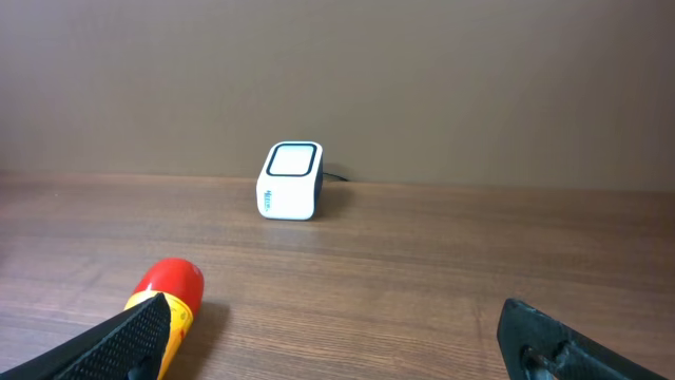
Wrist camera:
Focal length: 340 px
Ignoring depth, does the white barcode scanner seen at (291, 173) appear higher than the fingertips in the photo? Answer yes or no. yes
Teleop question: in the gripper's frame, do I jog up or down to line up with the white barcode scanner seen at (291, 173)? down
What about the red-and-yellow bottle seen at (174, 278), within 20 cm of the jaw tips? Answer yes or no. no
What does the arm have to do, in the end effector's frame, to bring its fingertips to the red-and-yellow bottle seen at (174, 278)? left by 15.1 cm, down by 13.7 cm, forward by 18.2 cm
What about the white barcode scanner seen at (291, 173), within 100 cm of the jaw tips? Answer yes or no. yes
